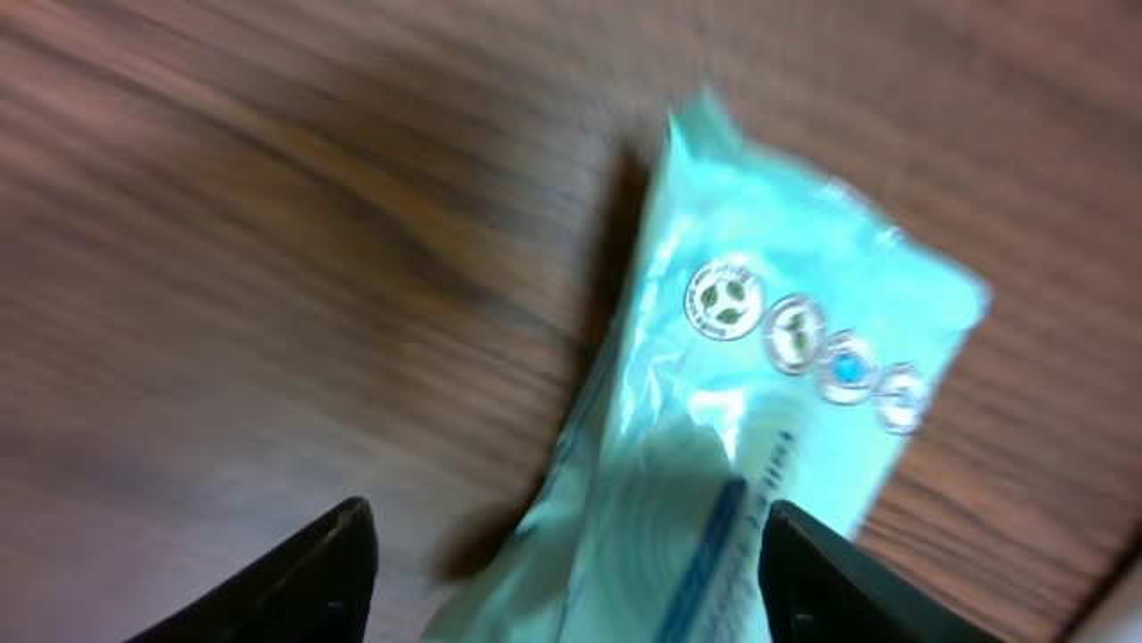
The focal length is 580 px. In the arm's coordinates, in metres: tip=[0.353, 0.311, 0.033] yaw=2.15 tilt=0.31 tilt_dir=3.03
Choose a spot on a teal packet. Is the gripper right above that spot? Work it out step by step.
Teal packet: pixel (794, 320)
Spot straight below the gripper: (531, 441)
Offset right in the picture ≈ 0.045 m
Offset up in the picture ≈ 0.033 m
Picture right, in the arm's axes = (cos(yaw), sin(yaw)) = (cos(2.15), sin(2.15)) = (-0.547, 0.837)
Picture up, in the arm's axes = (-sin(yaw), cos(yaw)) = (-0.837, -0.547)
Move = offset right × picture right + offset up × picture up = 0.045 × (-0.547, 0.837) + 0.033 × (-0.837, -0.547) = (-0.052, 0.020) m
Target = tip + move = (0.353, 0.311) + (-0.052, 0.020) = (0.301, 0.331) m
Length of the move = √((-0.052)² + 0.020²) = 0.056 m
Lined up (within 0.02 m)? 0.056 ≥ 0.02, so no
